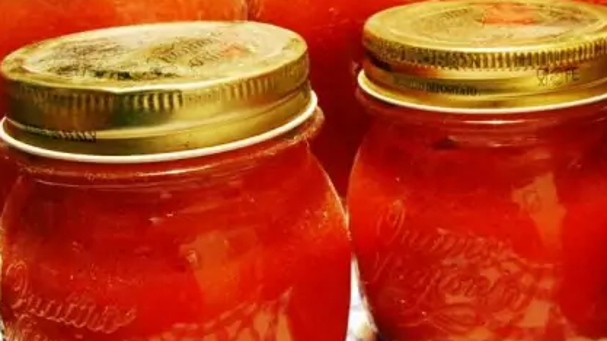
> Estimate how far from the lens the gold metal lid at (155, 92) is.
39.1 cm.
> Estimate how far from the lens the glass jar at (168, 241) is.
39.9 cm.
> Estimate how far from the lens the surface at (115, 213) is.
39.9 cm.
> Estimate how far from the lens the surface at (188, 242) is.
40.0 cm.
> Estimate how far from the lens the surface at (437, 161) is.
43.9 cm.
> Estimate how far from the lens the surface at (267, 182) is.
41.4 cm.
